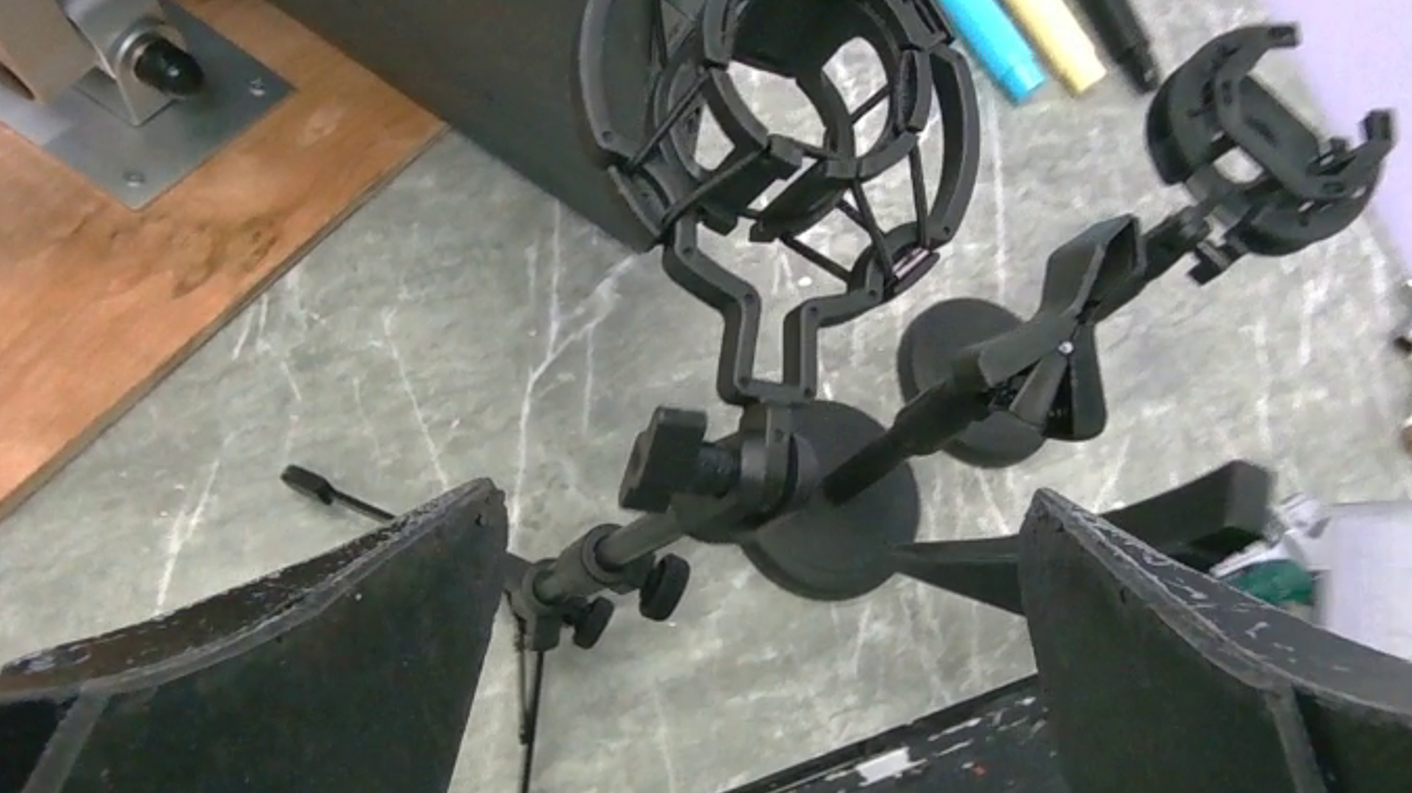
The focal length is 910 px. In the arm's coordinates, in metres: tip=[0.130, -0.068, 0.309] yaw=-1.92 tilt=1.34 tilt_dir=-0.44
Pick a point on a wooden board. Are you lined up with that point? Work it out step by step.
Wooden board: pixel (80, 289)
Going straight down, the gripper lands at: (526, 692)
Gap right in the picture ~ -0.211 m
Gap up in the picture ~ 0.153 m
Picture right, in the arm's axes = (cos(yaw), sin(yaw)) = (cos(-1.92), sin(-1.92)) = (-0.342, -0.940)
Picture up, in the arm's axes = (-sin(yaw), cos(yaw)) = (0.940, -0.342)
Move = gap right * picture right + gap up * picture up = -0.211 * (-0.342, -0.940) + 0.153 * (0.940, -0.342) = (0.216, 0.146) m
Goal = tip + move = (0.130, -0.068) + (0.216, 0.146) = (0.346, 0.078) m
Distance to move = sqrt(0.216**2 + 0.146**2) = 0.261 m
Lined up (within 0.02 m)? 0.261 >= 0.02, so no
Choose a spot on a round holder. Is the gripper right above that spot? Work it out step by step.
Round holder: pixel (966, 320)
Going straight down, the gripper lands at: (526, 692)
Gap right in the picture ~ 0.233 m
Gap up in the picture ~ 0.234 m
Picture right, in the arm's axes = (cos(yaw), sin(yaw)) = (cos(-1.92), sin(-1.92)) = (-0.342, -0.940)
Picture up, in the arm's axes = (-sin(yaw), cos(yaw)) = (0.940, -0.342)
Move = gap right * picture right + gap up * picture up = 0.233 * (-0.342, -0.940) + 0.234 * (0.940, -0.342) = (0.140, -0.299) m
Goal = tip + move = (0.130, -0.068) + (0.140, -0.299) = (0.270, -0.367) m
Distance to move = sqrt(0.140**2 + (-0.299)**2) = 0.330 m
Lined up (within 0.02 m)? 0.330 >= 0.02, so no
